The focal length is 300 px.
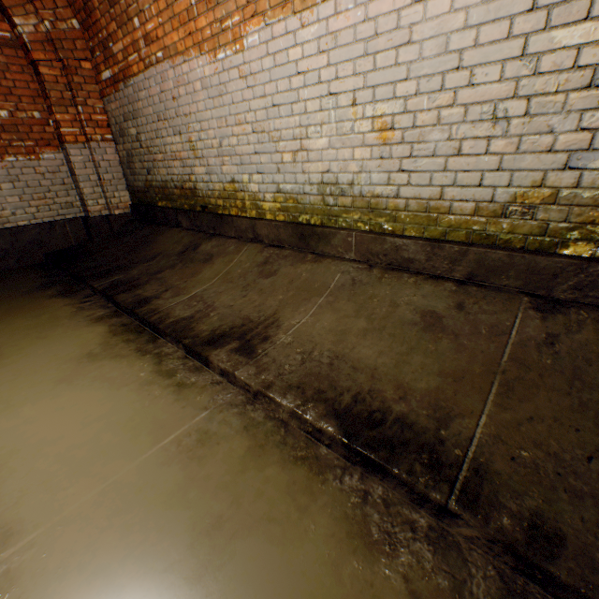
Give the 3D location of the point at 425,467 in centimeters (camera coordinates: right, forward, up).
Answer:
(52, 124, -70)

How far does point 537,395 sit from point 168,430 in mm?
1906

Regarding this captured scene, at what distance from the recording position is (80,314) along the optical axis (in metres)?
3.00

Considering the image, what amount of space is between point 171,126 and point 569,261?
427 centimetres

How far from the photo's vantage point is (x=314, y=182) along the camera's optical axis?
8.92 feet

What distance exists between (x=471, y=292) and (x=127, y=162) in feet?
17.8

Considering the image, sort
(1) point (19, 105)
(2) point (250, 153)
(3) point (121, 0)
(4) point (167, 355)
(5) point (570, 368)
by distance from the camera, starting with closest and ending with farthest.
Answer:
(5) point (570, 368), (4) point (167, 355), (2) point (250, 153), (3) point (121, 0), (1) point (19, 105)

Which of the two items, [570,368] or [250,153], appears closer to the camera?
[570,368]

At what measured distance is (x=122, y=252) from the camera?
14.3 feet

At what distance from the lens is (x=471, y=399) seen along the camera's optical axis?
150 cm

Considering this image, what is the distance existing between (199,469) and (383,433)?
2.91ft

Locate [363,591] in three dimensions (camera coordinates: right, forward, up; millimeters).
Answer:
(214, 1001, -974)

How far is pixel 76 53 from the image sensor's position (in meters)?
4.23

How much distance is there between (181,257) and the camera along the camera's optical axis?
12.0 feet

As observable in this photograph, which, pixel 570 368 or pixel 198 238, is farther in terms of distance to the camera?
pixel 198 238

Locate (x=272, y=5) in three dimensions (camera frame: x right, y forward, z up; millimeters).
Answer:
(-209, 2342, 2302)

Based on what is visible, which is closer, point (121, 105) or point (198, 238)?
point (198, 238)

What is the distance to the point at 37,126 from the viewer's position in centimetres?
445

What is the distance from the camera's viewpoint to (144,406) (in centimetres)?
182

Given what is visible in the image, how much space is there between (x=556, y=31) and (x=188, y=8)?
3.10m

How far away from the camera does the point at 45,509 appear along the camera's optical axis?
4.25 feet

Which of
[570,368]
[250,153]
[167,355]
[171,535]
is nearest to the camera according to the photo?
[171,535]

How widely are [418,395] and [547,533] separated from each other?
664mm
